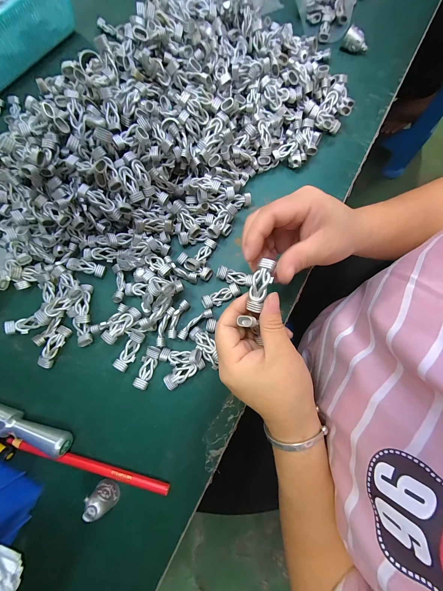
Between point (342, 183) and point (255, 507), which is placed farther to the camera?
point (255, 507)

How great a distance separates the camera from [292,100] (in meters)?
0.303

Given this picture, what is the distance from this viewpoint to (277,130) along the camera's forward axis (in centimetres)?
30.6

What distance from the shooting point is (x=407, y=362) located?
0.182 meters

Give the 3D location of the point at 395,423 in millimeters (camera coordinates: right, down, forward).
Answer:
(118, 87, 158)

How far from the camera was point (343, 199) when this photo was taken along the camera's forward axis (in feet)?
0.999

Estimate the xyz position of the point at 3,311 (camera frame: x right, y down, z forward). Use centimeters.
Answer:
(-25.3, 1.9, 27.1)

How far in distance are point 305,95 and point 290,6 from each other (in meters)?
0.219

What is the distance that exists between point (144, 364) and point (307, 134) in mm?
350

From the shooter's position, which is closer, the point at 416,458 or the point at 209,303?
the point at 416,458

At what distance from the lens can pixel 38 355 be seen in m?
0.258

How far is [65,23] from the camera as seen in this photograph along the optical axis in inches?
13.99

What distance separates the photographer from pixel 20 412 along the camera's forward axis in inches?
9.39

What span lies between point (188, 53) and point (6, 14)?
0.255 m

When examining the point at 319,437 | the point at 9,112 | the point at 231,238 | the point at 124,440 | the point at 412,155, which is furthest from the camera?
the point at 412,155

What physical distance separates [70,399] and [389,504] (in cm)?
28.3

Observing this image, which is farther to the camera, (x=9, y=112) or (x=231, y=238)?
(x=9, y=112)

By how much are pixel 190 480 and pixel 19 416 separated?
0.184 m

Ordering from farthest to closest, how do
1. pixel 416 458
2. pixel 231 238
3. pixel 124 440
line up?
pixel 231 238 → pixel 124 440 → pixel 416 458

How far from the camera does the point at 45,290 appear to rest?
26.9cm

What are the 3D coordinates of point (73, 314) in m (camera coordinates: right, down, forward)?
(-0.165, 0.022, 0.261)

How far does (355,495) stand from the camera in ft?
0.515

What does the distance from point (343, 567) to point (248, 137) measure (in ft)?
1.361
